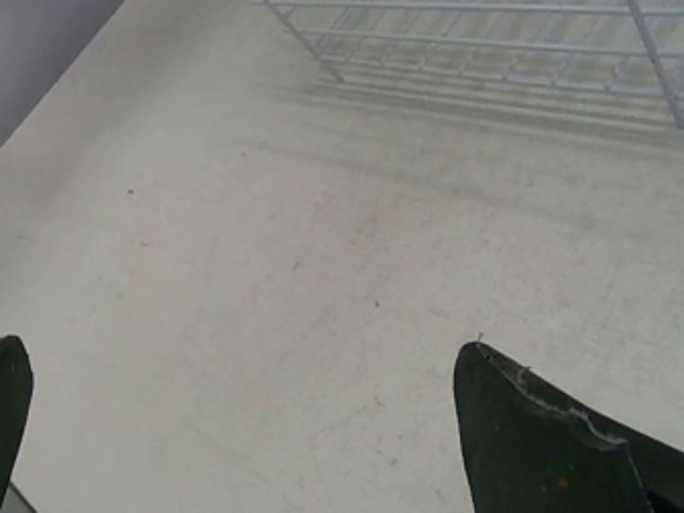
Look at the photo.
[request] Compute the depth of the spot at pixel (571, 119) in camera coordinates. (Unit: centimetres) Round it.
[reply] 43
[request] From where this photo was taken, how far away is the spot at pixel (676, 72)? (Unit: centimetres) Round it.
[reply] 41
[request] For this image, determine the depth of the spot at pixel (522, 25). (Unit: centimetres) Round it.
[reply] 49
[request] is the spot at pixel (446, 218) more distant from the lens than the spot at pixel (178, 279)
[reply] no
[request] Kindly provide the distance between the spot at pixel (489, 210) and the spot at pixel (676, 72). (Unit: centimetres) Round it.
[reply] 11
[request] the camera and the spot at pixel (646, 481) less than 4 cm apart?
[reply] no
